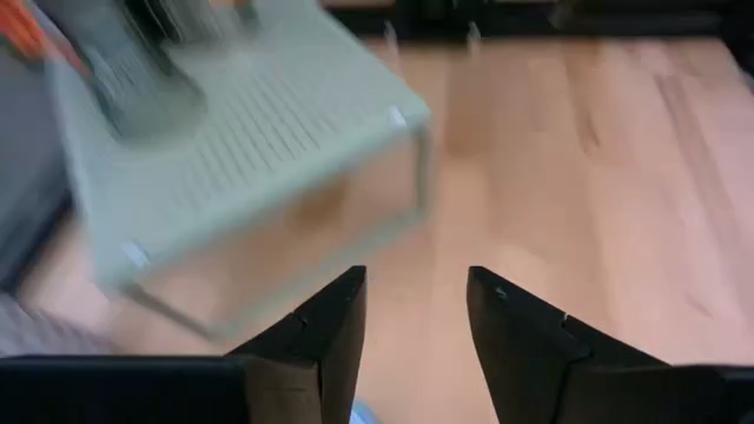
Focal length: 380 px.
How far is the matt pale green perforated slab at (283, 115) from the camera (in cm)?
25.1
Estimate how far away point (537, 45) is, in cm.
48.4
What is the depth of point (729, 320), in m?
0.28
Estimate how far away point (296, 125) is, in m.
0.25
